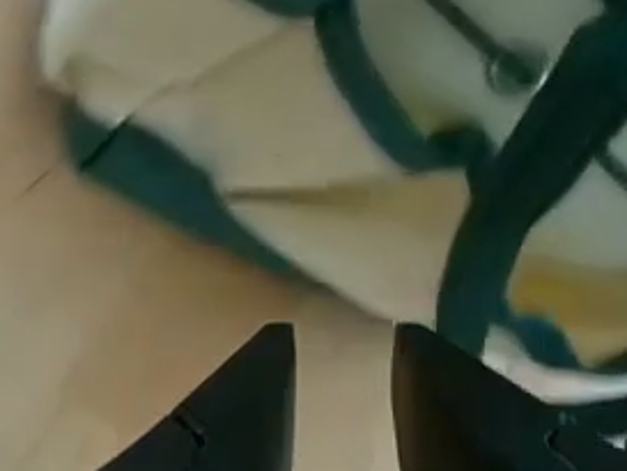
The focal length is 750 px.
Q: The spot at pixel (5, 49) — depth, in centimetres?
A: 18.0 centimetres
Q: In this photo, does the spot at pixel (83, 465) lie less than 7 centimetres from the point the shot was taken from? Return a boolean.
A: false
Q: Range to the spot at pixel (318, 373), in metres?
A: 0.229 metres
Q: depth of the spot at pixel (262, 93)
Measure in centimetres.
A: 14.3 centimetres
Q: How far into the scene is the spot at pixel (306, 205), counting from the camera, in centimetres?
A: 17.3 centimetres
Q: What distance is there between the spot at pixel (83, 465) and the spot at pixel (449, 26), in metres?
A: 0.128 metres
